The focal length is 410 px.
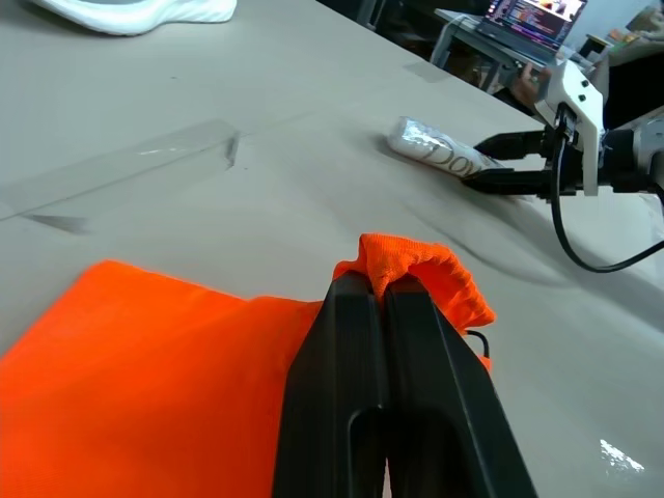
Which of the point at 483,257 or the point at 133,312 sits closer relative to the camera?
the point at 133,312

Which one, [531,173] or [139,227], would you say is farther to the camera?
[531,173]

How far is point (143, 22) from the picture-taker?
0.398 metres

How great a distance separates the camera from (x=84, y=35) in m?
0.369

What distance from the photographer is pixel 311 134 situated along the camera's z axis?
0.366 meters

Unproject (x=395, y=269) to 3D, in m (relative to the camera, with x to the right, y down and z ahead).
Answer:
(0.013, 0.003, 0.083)

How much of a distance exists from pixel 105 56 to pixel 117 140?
0.135 meters

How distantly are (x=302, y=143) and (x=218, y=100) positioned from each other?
3.39 inches

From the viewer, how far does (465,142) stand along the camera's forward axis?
46.8 centimetres

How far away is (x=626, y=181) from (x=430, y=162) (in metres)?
0.160

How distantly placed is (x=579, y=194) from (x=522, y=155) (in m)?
0.127

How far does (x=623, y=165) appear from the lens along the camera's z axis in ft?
1.050

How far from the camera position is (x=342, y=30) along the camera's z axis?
0.665 metres

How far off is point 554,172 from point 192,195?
0.268m

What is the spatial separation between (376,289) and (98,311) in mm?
143

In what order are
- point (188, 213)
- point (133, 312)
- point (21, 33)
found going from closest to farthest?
point (133, 312), point (188, 213), point (21, 33)

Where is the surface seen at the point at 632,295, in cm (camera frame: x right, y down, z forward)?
(25.0, 3.6, 33.7)

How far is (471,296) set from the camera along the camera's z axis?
10.5 cm

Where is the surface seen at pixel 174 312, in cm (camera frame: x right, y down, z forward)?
(-7.0, 2.7, 18.1)

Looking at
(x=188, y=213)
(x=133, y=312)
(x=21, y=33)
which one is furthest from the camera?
(x=21, y=33)

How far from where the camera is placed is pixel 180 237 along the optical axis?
0.754ft

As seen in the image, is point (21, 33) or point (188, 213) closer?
point (188, 213)

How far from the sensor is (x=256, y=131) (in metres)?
0.341
